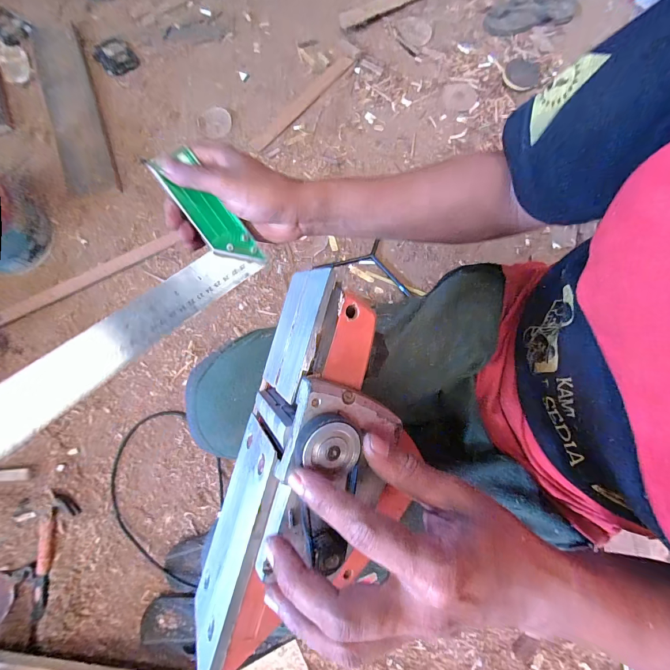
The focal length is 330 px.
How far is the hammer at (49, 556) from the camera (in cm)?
61.1
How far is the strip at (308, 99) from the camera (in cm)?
83.3
